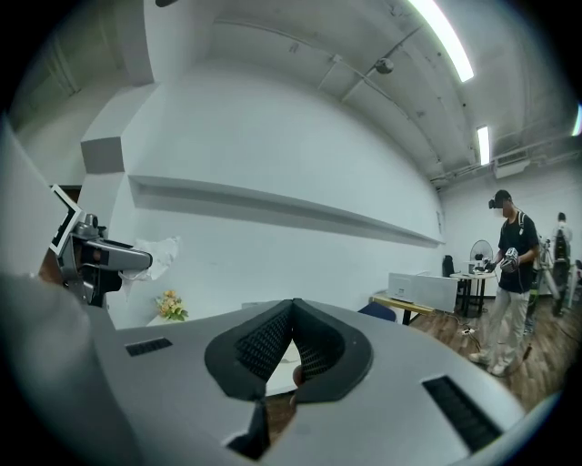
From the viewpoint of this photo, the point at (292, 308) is 0.10 m away.
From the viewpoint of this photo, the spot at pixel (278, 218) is 0.94 m away.
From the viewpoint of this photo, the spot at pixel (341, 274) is 1.09 m away.
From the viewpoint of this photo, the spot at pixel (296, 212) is 1.00 m away.
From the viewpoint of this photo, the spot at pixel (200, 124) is 0.65 m away.
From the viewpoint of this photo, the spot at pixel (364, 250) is 1.24 m away.
